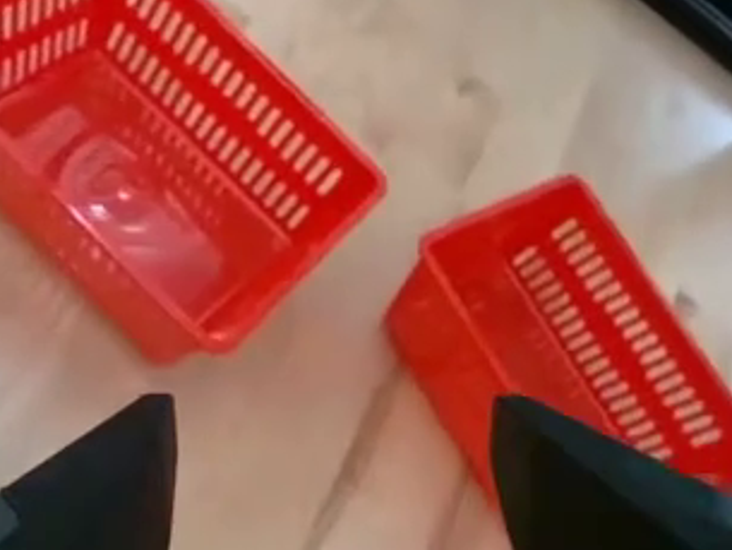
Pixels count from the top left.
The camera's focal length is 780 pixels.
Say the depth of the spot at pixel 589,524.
About 0.082 m from the camera.
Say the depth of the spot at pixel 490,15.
About 0.504 m from the camera.
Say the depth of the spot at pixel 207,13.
About 0.303 m from the camera.
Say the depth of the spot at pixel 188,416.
About 0.282 m from the camera.
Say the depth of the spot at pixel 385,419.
About 0.325 m from the camera.
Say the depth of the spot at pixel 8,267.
About 0.271 m from the camera.
